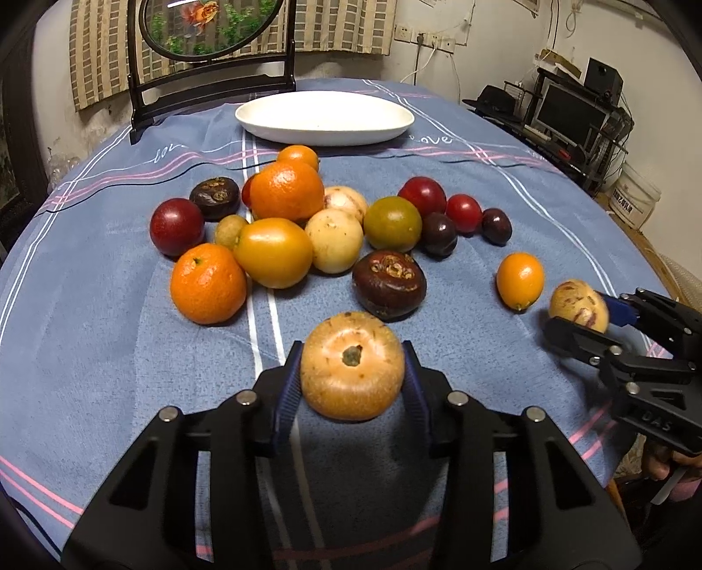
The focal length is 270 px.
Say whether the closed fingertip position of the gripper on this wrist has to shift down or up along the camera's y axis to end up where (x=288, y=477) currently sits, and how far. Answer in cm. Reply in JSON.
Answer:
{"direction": "down", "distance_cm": 4.1}

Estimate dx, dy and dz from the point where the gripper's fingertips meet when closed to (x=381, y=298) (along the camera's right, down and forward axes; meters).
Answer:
(0.016, -0.024, 0.007)

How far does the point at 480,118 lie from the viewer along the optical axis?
1.669 feet

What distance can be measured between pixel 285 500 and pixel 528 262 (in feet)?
0.60

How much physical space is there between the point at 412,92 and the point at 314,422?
0.71 meters

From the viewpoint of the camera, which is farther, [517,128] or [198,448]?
[517,128]

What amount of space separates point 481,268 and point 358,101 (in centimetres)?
38.3

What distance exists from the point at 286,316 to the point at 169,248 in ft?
0.31

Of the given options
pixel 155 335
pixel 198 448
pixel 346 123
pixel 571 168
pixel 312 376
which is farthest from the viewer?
pixel 571 168

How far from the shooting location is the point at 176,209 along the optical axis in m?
0.15

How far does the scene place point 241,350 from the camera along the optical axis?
0.400 ft

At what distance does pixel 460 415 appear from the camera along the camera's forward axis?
68 mm

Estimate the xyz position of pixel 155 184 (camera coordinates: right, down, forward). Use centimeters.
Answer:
(-21.3, -10.2, 22.5)

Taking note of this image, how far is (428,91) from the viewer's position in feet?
1.94

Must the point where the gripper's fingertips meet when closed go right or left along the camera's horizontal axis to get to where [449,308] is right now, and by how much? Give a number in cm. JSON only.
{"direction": "right", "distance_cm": 5.9}

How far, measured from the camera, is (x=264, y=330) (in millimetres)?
138

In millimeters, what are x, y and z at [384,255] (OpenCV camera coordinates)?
(19, -13, 152)

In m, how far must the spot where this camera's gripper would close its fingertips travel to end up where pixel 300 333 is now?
0.03

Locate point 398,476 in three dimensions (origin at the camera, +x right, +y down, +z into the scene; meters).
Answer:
(0.019, 0.078, 0.084)

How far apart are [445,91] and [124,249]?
151.9 cm

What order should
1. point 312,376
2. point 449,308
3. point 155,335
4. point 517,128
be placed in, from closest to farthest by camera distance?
1. point 312,376
2. point 155,335
3. point 449,308
4. point 517,128

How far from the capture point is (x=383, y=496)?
77 mm

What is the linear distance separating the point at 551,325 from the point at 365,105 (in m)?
0.43

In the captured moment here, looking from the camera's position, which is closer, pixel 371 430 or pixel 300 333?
pixel 371 430

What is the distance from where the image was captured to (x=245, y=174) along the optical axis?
0.25 m

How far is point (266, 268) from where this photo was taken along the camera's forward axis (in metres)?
0.13
